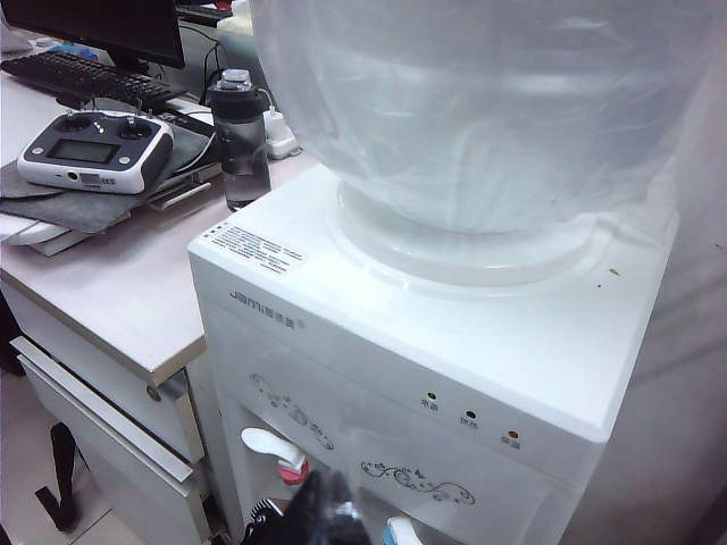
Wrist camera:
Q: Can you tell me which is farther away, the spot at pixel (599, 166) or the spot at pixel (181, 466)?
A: That would be the spot at pixel (181, 466).
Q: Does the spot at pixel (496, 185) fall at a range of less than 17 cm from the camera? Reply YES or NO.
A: NO
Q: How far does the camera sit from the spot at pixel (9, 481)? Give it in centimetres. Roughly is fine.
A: Around 123 cm.
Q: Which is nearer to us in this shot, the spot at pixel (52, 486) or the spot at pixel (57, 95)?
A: I'd say the spot at pixel (57, 95).
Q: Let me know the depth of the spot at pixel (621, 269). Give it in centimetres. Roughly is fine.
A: Around 36 cm.
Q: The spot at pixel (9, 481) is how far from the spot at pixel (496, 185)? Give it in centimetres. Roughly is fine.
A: Around 144 cm, point to point.
